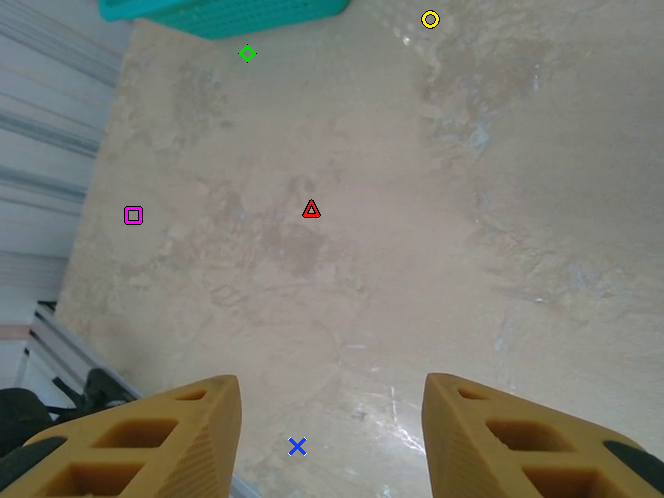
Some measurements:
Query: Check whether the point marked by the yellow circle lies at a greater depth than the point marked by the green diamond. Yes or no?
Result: no
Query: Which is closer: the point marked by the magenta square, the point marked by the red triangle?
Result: the point marked by the red triangle
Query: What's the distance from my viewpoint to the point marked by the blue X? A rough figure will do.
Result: around 312 mm
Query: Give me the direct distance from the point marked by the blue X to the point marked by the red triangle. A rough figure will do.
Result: around 188 mm
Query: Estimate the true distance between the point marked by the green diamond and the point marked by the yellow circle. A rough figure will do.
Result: around 201 mm
